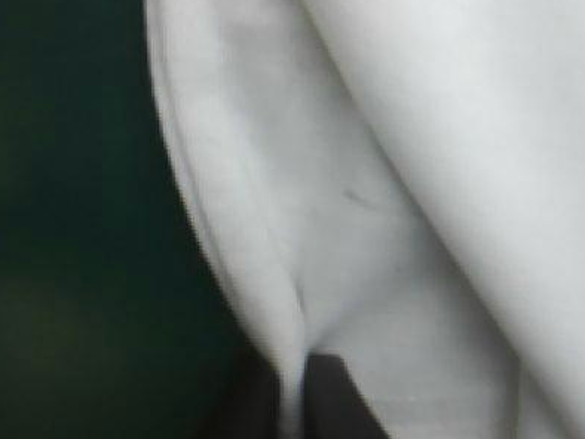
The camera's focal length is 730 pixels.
Is the surface at (60,109) in excess of 200 millimeters from the lens? Format: JSON
=> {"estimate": false}
Distance of the T-shirt at (486,120) relative to the surface at (244,197), in mm? Format: JSON
=> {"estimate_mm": 36}
What's the distance from my viewpoint to the T-shirt at (486,120), in mm? Format: JSON
=> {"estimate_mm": 98}
What's the depth to the surface at (520,245), in mm? Format: JSON
=> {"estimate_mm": 102}
